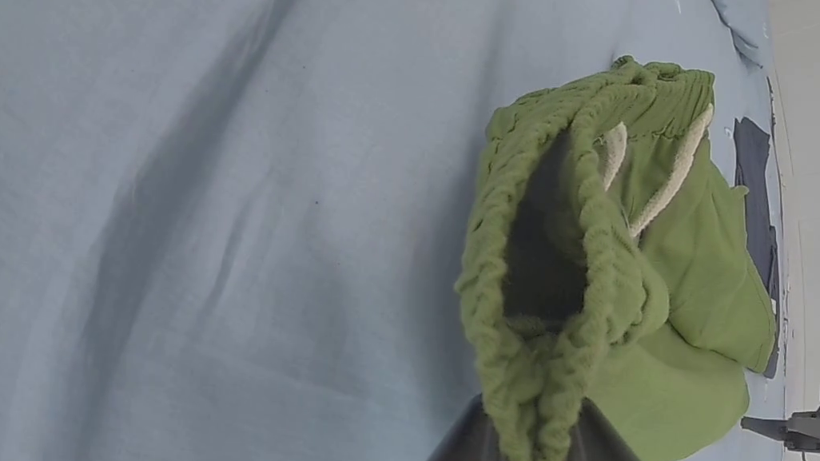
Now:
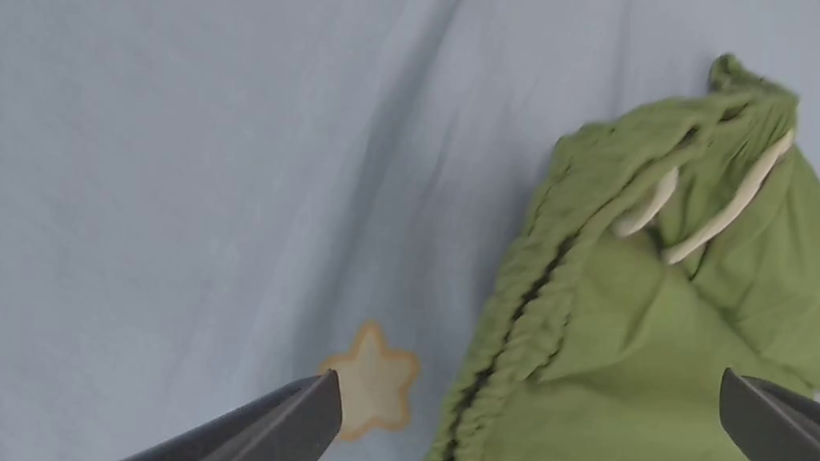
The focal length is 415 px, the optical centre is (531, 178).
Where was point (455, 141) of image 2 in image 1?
[240, 248]
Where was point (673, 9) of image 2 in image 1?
[549, 70]
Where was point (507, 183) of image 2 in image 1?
[312, 296]
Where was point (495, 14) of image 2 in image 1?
[305, 85]
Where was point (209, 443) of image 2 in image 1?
on the gripper
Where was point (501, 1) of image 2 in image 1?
[314, 68]
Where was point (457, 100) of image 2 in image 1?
[244, 196]
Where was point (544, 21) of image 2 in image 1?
[373, 91]
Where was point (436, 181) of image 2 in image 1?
[215, 301]
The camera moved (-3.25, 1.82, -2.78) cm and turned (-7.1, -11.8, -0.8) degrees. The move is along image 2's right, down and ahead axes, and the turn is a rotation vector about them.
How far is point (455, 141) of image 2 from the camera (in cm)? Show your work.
Match in image 1: (240, 248)
Lens distortion: too large to triangulate
Depth ≈ 14.4 cm
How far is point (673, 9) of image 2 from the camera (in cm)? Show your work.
Match in image 1: (549, 70)
Lens distortion: too large to triangulate
Depth ≈ 24.7 cm
